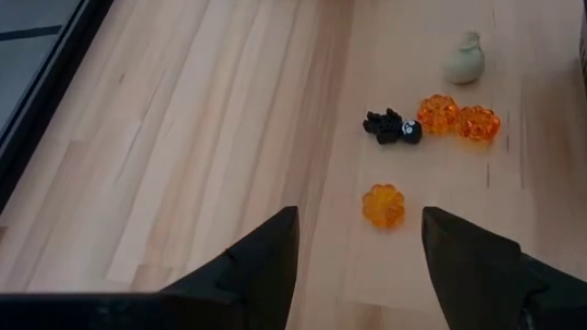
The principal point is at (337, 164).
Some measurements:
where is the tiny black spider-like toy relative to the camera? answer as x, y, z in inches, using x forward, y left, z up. [8.1, -1.3, 0.8]
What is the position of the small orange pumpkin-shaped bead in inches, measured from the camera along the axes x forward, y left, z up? [7.3, -1.0, -0.8]
